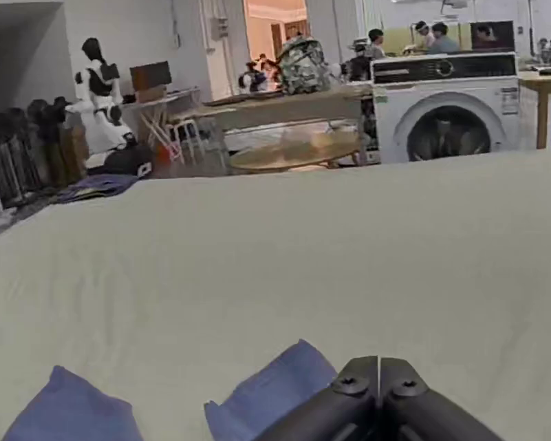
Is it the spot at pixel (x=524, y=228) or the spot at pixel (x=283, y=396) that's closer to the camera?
The spot at pixel (x=283, y=396).
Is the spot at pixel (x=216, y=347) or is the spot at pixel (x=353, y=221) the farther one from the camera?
The spot at pixel (x=353, y=221).
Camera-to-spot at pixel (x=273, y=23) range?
6.545 m.
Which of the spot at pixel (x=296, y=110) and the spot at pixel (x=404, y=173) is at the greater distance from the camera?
The spot at pixel (x=296, y=110).
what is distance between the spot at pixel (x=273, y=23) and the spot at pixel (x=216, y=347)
7.088 m.
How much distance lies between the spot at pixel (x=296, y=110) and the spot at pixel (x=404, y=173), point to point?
0.860 m.
